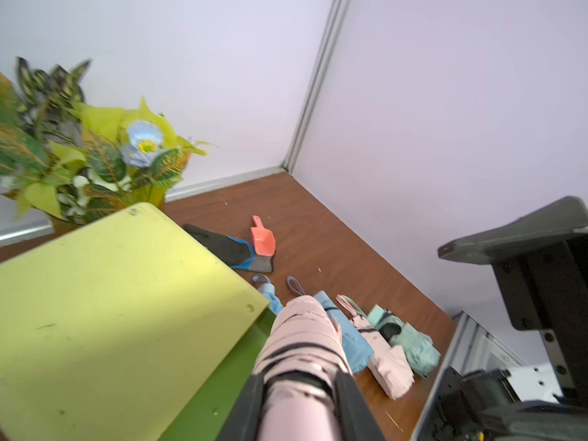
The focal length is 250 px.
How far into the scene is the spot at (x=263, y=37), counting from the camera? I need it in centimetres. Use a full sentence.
From the lens, the spot at (x=263, y=37) is about 58.7 cm away.
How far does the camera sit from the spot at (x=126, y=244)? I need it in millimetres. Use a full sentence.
The spot at (x=126, y=244) sits 247 mm from the camera.
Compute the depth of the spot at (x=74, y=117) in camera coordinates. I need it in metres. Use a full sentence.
Along the camera's viewing axis, the spot at (x=74, y=117) is 0.370 m out.
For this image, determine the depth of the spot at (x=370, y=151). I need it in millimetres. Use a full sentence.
The distance from the camera to the spot at (x=370, y=151) is 718 mm.
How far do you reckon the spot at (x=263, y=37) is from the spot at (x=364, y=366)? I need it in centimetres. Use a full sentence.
Between the spot at (x=263, y=37) and the spot at (x=364, y=366), the distance is 68.3 cm.
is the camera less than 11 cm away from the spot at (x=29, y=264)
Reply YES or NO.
NO.
